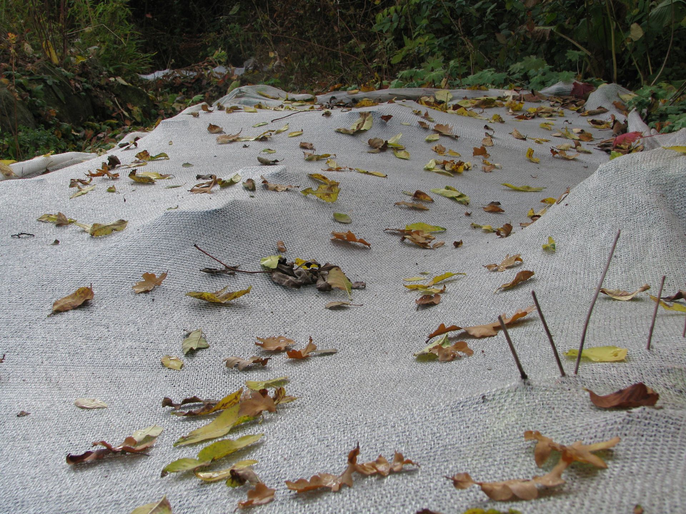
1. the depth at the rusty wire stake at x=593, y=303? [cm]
Roughly 71.1cm.
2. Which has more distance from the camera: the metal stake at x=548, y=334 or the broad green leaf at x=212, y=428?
The broad green leaf.
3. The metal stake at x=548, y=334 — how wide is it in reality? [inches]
Roughly 0.2in.
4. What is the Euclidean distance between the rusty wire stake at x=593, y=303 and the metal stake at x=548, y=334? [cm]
Roughly 5.5cm.
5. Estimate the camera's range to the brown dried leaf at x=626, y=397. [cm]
Roughly 71.1cm.
